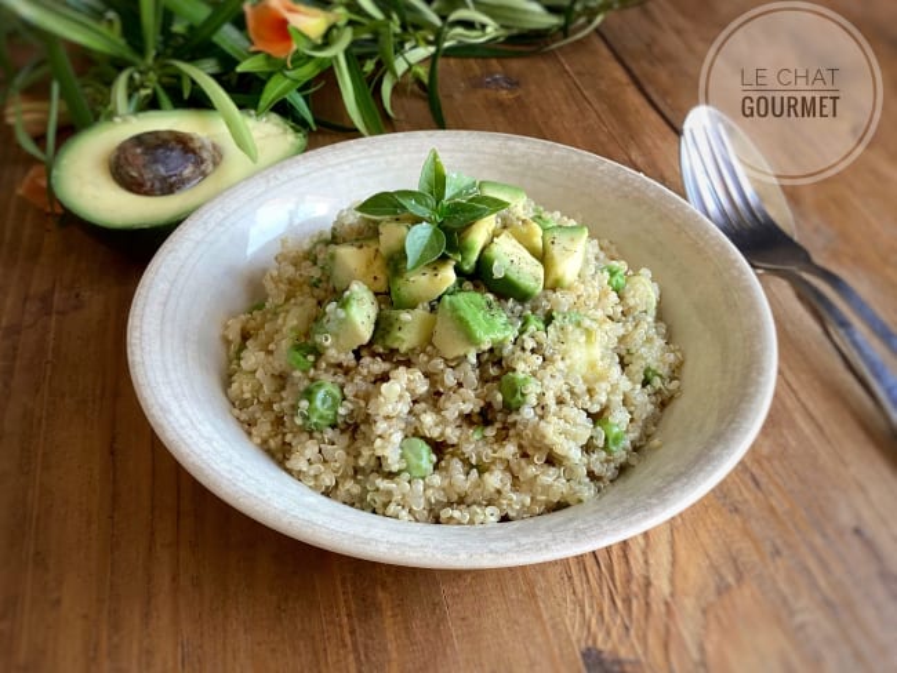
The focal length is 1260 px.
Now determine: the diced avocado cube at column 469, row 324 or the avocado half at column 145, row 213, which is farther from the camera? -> avocado half
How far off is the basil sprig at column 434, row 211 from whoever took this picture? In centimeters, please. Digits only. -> 39.5
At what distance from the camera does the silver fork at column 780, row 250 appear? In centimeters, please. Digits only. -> 48.7
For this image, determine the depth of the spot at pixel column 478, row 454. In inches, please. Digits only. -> 15.1
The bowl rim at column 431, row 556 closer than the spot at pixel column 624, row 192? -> yes
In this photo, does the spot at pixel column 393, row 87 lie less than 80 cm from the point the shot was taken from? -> yes
